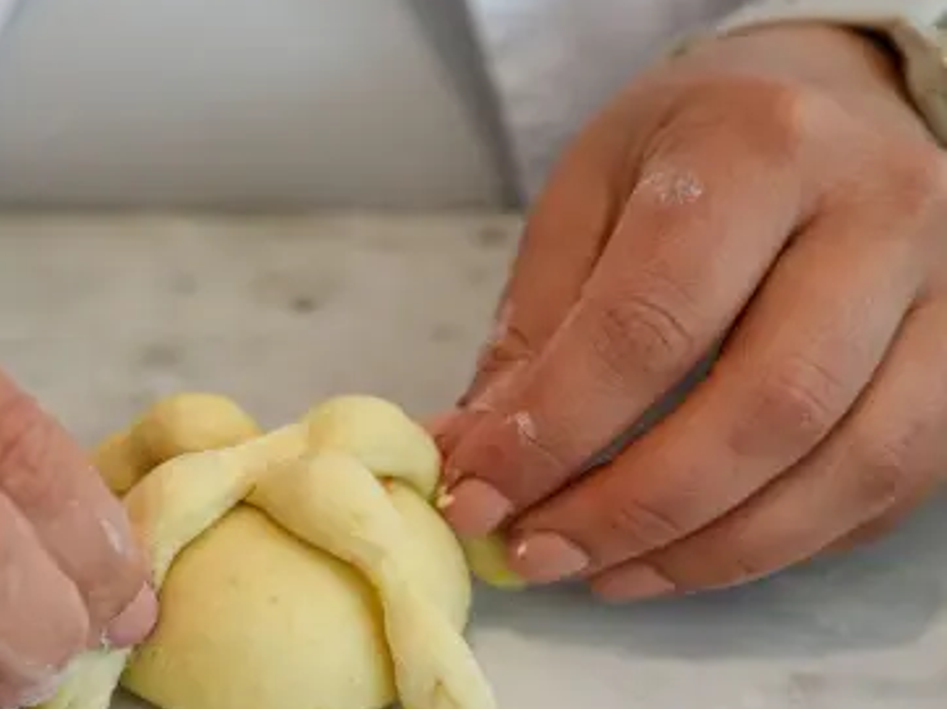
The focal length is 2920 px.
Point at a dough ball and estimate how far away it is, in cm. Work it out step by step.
Location: (283, 626)
Edges: (124, 678), (466, 569)
Size in the image = sqrt((466 - 124)**2 + (678 - 569)**2) = 359 px
Physical size ~ 6.6 cm
Depth = focal length * physical size / size in the image = 2920 * 6.6 / 359 = 53.7 cm
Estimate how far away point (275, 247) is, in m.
0.71
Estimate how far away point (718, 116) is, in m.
0.58
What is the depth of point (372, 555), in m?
0.54
